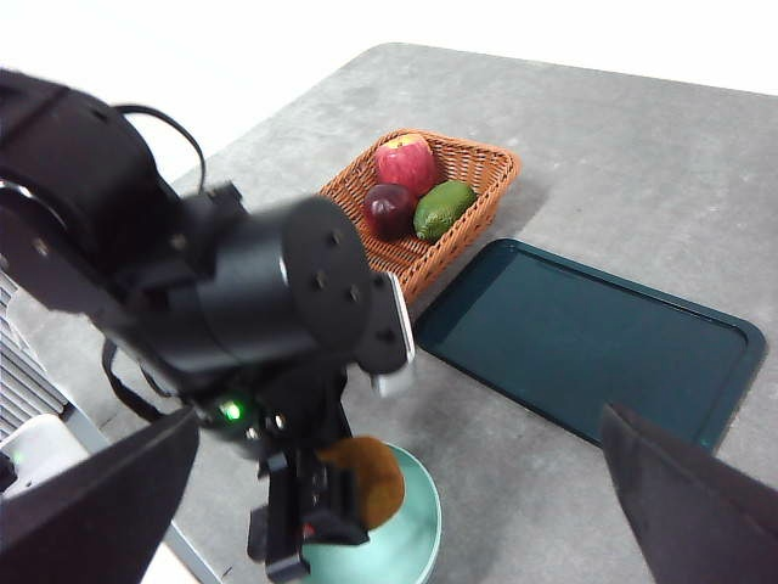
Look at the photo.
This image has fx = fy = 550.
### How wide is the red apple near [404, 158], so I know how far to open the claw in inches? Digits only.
2.7

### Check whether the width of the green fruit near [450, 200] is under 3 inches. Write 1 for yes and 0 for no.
1

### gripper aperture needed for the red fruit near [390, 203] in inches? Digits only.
2.1

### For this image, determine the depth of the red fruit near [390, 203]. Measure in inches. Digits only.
22.8

